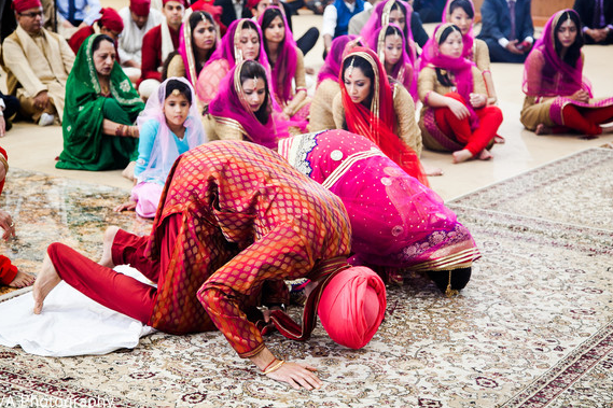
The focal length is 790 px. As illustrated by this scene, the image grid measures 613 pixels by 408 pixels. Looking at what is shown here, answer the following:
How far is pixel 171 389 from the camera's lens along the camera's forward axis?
7.13 ft

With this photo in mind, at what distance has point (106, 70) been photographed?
182 inches

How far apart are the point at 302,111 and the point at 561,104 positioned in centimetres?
179

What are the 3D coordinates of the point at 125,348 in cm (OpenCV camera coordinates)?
(-55, 44, 241)

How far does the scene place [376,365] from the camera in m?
2.33

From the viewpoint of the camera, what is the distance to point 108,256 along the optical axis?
2652mm

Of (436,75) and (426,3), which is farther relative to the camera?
(426,3)

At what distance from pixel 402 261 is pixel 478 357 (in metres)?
0.58

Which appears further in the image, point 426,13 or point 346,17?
point 426,13

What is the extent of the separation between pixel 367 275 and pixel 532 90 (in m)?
3.75

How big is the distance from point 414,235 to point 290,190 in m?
0.75

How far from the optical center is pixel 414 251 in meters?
2.85

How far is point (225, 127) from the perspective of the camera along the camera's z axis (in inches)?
163

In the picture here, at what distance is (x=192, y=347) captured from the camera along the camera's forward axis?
96.0 inches

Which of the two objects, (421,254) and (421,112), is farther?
(421,112)

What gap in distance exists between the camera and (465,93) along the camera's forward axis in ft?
16.7

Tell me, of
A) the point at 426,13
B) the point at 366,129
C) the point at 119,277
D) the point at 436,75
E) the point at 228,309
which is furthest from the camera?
the point at 426,13

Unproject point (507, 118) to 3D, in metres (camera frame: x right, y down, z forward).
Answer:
(1.56, -0.66, 6.10)

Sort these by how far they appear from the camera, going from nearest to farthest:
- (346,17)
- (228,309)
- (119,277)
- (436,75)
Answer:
1. (228,309)
2. (119,277)
3. (436,75)
4. (346,17)

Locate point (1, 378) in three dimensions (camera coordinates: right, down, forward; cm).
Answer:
(-85, 49, 221)

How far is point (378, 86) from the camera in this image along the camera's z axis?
3869mm

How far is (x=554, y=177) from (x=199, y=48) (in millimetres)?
2429

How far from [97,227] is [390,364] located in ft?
5.82
